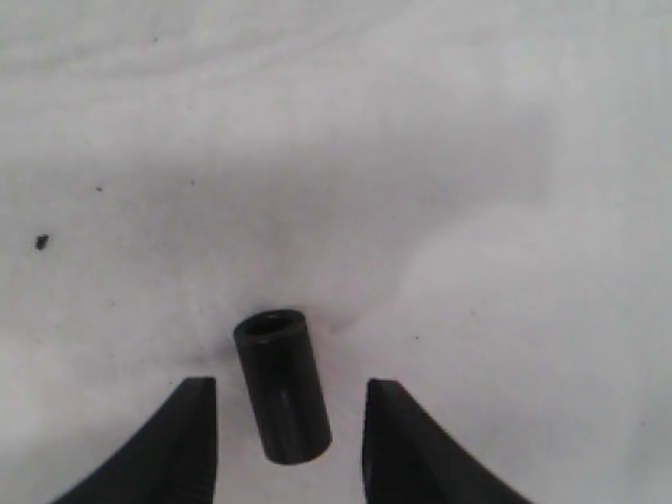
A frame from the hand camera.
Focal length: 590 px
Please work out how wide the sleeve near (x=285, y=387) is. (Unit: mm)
19 mm
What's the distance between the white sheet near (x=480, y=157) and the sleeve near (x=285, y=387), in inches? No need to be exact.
3 in
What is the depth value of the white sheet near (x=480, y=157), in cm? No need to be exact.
16 cm
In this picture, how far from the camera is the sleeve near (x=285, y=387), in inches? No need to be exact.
6 in
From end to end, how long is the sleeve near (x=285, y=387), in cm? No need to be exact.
4 cm
